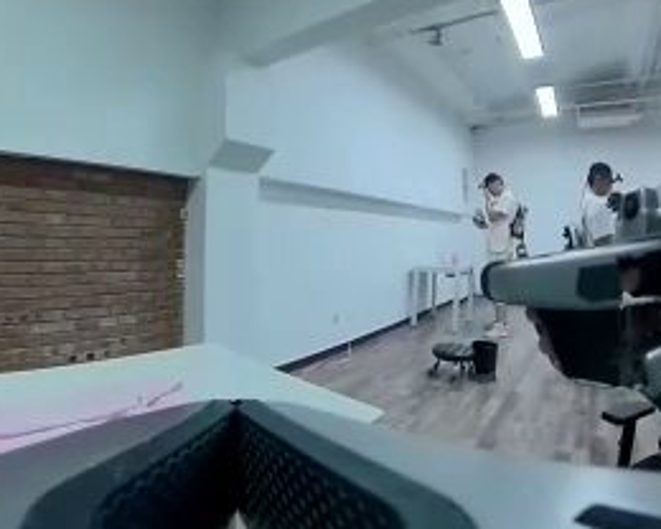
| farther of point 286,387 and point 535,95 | point 535,95 |
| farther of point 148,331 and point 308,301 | point 308,301 |
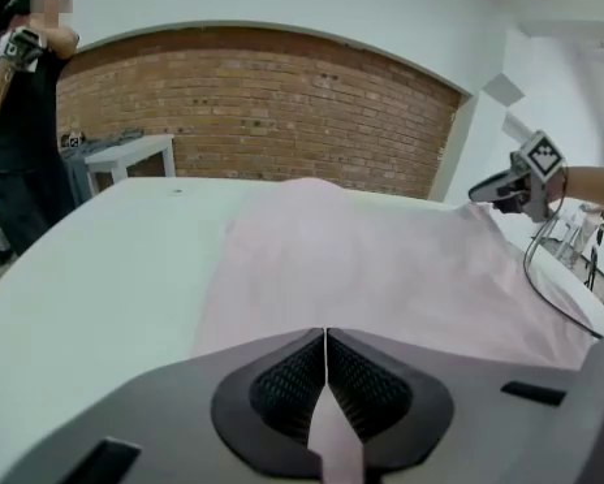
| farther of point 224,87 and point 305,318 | point 224,87 |
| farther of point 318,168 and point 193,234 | point 318,168 |
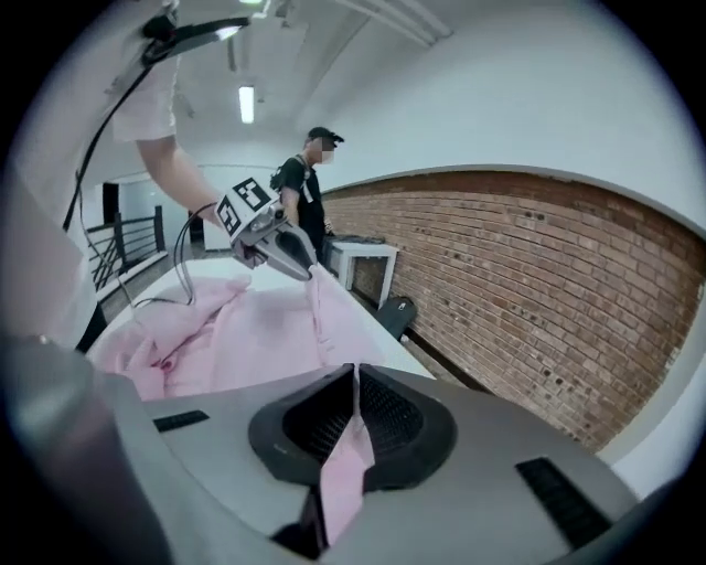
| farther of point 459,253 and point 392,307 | point 392,307 |
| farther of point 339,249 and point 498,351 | point 339,249 |
